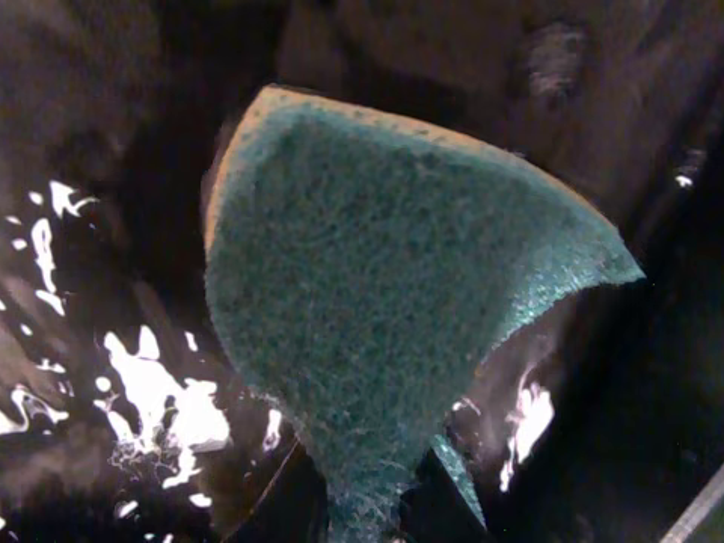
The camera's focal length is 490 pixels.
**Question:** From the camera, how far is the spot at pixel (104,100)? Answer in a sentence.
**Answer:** The scene depth at the spot at pixel (104,100) is 2.9 inches.

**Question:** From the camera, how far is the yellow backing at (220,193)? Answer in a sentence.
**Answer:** The scene depth at the yellow backing at (220,193) is 2.8 inches.

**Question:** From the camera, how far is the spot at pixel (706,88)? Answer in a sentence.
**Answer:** The scene depth at the spot at pixel (706,88) is 3.7 inches.

